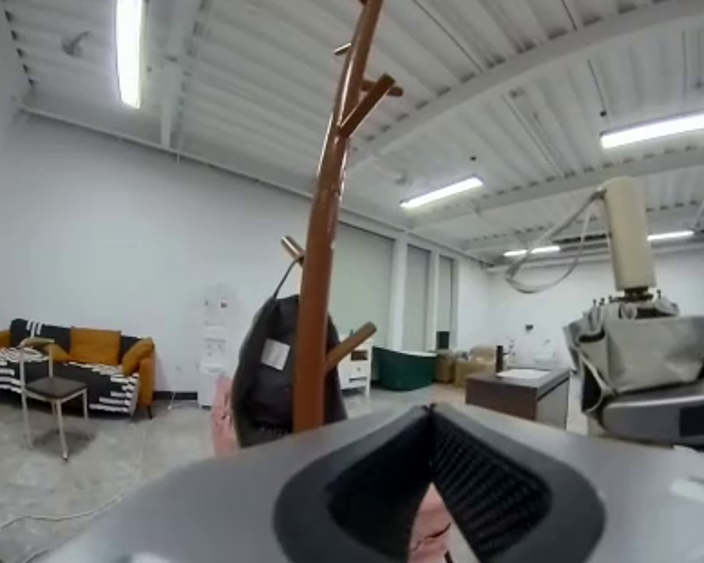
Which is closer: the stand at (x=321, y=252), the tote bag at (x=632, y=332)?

The tote bag.

